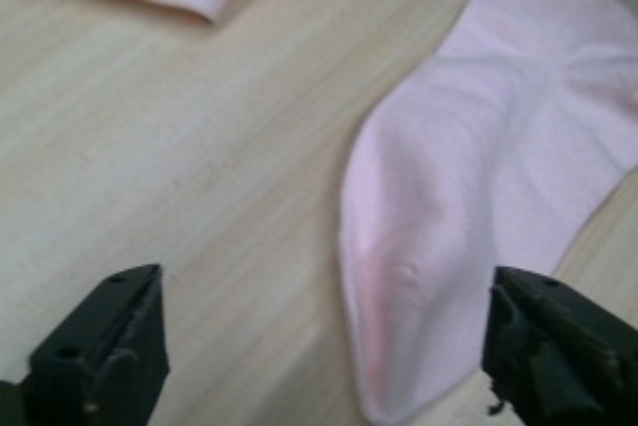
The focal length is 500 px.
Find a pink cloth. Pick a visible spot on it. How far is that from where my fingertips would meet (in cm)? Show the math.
Where the fingertips would meet: pixel (327, 301), depth ≈ 11.2 cm
Pink cloth: pixel (502, 142), depth ≈ 15.7 cm
Forward = object depth − fingertip depth = 15.7 − 11.2 = 4.5 cm
Right of the fingertips ≈ 6.0 cm
Down from the fingertips ≈ -4.8 cm
Straight-line distance = √(forward² + right² + down²) = √(4.5² + 6.0² + (-4.8)²) = 8.9 cm
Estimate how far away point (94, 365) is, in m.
0.067
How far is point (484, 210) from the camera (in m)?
0.147
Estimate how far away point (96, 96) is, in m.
0.146
